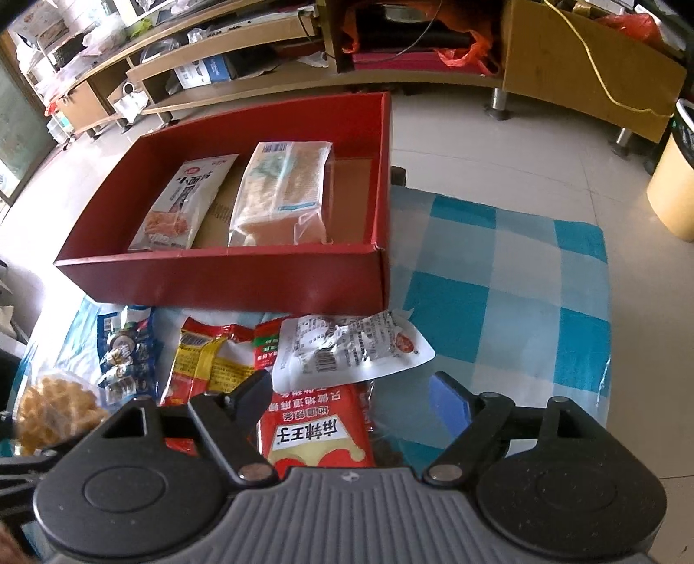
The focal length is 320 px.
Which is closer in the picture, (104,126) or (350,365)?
(350,365)

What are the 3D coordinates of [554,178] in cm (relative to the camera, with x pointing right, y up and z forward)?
(45.3, 27.4, 57.3)

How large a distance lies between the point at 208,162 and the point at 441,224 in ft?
0.795

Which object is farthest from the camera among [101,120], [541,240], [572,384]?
[101,120]

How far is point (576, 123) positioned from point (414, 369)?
0.938 m

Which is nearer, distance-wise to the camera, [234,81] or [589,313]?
[589,313]

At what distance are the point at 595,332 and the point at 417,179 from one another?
20.21 inches

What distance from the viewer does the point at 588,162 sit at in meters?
0.583

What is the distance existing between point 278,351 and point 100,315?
0.622 ft

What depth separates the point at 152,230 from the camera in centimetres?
24.4

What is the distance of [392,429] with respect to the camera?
178 millimetres

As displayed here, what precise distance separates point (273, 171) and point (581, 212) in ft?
2.033

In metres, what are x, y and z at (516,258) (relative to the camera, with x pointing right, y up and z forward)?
(0.123, 0.032, 0.216)

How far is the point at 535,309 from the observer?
19.6 centimetres

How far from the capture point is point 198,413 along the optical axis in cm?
7.8

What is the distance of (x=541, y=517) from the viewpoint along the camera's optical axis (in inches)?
1.50

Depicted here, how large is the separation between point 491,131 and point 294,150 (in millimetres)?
631

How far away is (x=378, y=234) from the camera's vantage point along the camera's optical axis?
0.513ft

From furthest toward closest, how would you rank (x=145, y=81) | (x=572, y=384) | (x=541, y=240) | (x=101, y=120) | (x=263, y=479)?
1. (x=101, y=120)
2. (x=145, y=81)
3. (x=541, y=240)
4. (x=572, y=384)
5. (x=263, y=479)

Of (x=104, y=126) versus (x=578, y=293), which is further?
(x=104, y=126)

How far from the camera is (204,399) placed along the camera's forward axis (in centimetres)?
8.7

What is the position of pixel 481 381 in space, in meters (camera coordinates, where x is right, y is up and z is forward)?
(0.080, -0.048, 0.182)

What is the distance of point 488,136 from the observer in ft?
2.135
